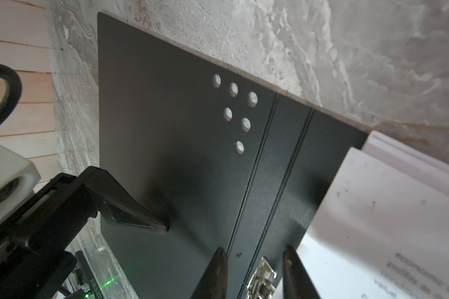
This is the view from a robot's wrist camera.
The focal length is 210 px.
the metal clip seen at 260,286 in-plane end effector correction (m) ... right 0.007 and down 0.050
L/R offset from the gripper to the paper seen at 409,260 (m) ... right 0.064
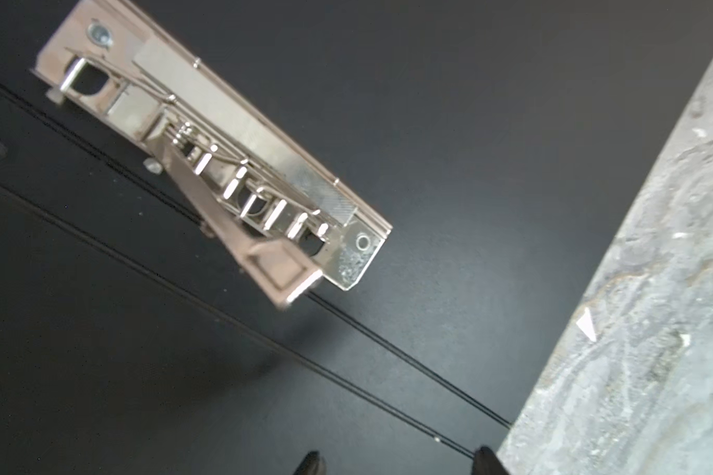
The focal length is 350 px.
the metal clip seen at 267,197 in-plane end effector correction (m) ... left 0.040 and up 0.057
